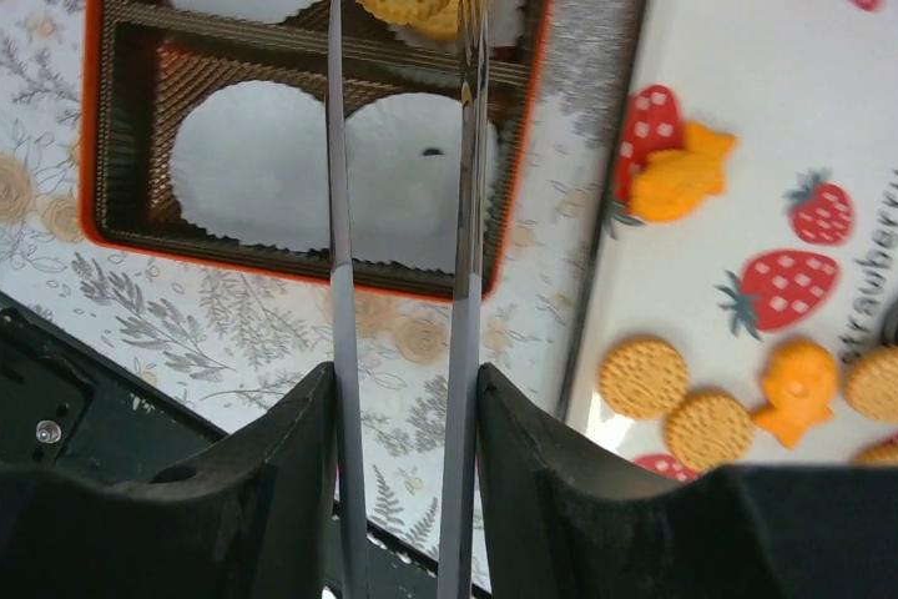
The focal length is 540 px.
1. If the image centre were the origin and the x-axis pointed left, would the white strawberry tray at (x=792, y=258)'s x value be positive or negative?
negative
2. Would cropping away the right half of the photo leave the round golden cookie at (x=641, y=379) in it?
no
